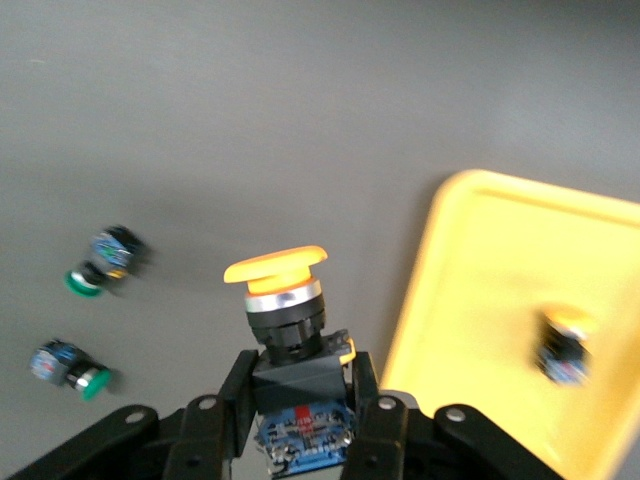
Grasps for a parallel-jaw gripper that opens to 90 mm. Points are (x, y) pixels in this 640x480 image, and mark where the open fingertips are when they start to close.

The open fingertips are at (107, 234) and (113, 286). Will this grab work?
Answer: No

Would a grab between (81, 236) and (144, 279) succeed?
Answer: Yes

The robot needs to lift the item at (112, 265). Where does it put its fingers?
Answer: [[89, 242], [131, 279]]

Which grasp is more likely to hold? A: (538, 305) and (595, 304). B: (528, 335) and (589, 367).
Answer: B

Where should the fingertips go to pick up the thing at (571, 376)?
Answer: [[532, 342], [588, 343]]

